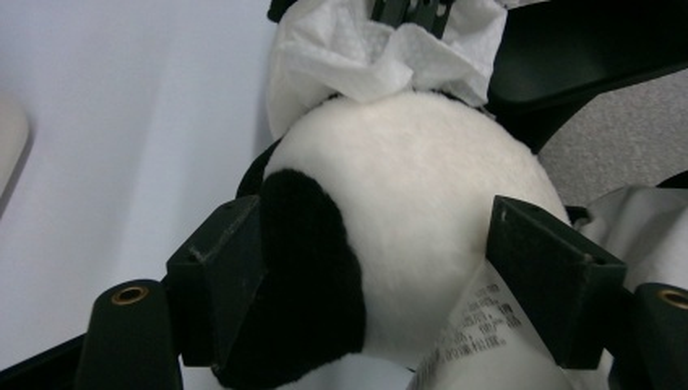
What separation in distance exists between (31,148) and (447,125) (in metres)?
0.299

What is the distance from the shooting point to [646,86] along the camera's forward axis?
3.951ft

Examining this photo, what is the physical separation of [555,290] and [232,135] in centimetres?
24.7

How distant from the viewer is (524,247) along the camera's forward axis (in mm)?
79

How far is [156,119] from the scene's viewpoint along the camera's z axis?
27.3cm

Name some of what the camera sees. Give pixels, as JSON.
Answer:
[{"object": "panda", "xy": [422, 202]}]

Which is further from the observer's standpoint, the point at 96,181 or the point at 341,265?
the point at 96,181

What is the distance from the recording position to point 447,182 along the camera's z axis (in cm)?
11.7

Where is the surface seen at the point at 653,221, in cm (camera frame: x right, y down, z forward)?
(26.5, 2.3, 30.0)

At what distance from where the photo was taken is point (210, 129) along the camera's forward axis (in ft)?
0.892

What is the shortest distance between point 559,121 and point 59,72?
0.469m

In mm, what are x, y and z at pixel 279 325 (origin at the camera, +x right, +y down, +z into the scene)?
(-24, 49, 131)

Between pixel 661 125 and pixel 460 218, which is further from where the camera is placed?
pixel 661 125

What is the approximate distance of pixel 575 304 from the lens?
6.5cm

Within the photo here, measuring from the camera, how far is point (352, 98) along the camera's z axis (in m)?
0.139

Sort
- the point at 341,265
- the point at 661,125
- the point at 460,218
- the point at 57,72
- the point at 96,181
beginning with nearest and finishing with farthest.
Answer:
the point at 460,218
the point at 341,265
the point at 96,181
the point at 57,72
the point at 661,125

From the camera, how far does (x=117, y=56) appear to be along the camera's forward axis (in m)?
0.293

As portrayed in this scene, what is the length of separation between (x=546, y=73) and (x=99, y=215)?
346mm
